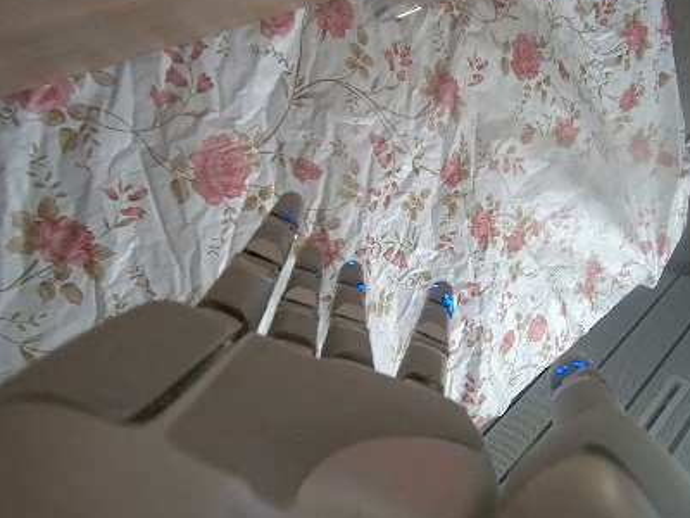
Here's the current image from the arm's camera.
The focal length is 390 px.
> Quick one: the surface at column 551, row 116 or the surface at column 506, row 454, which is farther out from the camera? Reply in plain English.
Checking the surface at column 506, row 454 against the surface at column 551, row 116, the farther from the camera turns out to be the surface at column 506, row 454.
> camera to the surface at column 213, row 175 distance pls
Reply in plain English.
The surface at column 213, row 175 is at a depth of 0.541 meters.
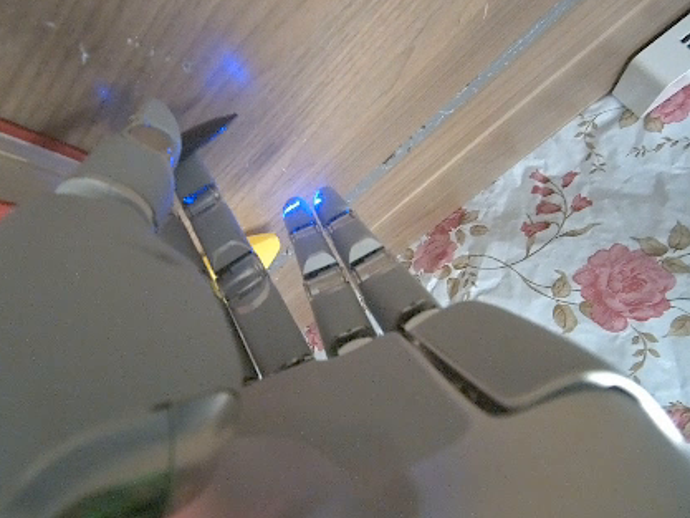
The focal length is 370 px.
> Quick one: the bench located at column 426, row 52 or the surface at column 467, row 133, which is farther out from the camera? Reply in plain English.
Checking the surface at column 467, row 133 against the bench located at column 426, row 52, the farther from the camera turns out to be the surface at column 467, row 133.
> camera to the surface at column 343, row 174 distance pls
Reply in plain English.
The surface at column 343, row 174 is at a depth of 0.279 meters.
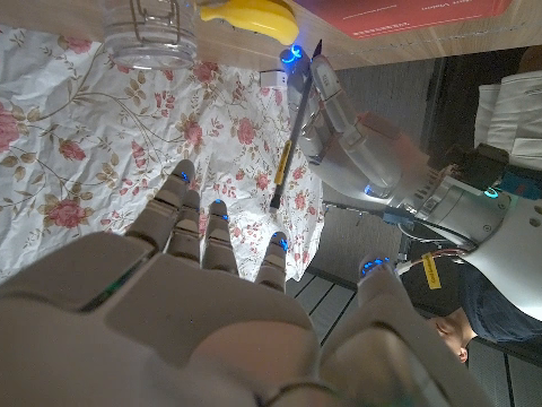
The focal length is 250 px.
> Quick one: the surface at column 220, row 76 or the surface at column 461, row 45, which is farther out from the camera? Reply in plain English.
Checking the surface at column 461, row 45 against the surface at column 220, row 76, the farther from the camera turns out to be the surface at column 220, row 76.
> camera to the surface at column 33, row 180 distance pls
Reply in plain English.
The surface at column 33, row 180 is at a depth of 0.431 meters.
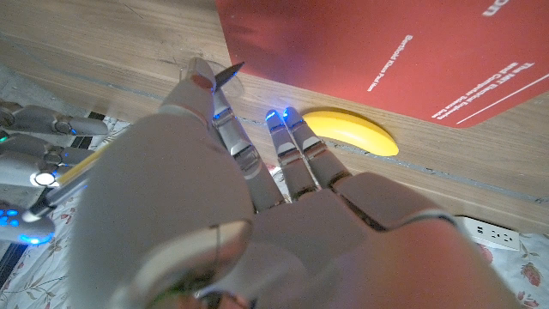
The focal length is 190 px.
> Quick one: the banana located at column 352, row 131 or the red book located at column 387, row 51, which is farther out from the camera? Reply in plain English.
Checking the red book located at column 387, row 51 against the banana located at column 352, row 131, the farther from the camera turns out to be the banana.
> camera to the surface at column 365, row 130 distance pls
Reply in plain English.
The surface at column 365, row 130 is at a depth of 0.263 meters.
